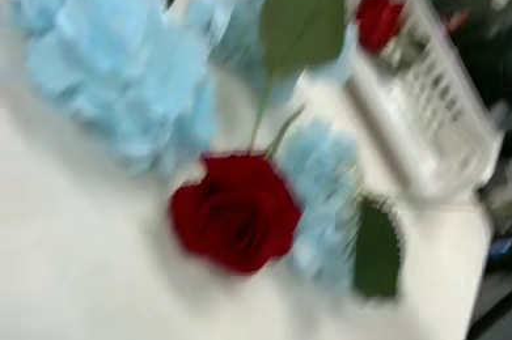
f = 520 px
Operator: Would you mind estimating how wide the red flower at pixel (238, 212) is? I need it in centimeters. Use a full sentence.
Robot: The physical width of the red flower at pixel (238, 212) comes out to 8 centimeters.
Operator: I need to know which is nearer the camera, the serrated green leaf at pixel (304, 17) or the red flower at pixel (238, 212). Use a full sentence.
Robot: Depth-wise, of the serrated green leaf at pixel (304, 17) and the red flower at pixel (238, 212), the nearer is the red flower.
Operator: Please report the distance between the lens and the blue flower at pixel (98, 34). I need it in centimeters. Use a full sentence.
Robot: The blue flower at pixel (98, 34) appears at a camera distance of 31 centimeters.
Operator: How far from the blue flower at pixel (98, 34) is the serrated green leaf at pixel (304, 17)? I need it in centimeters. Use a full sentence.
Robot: The distance of the serrated green leaf at pixel (304, 17) from the blue flower at pixel (98, 34) is about 21 centimeters.
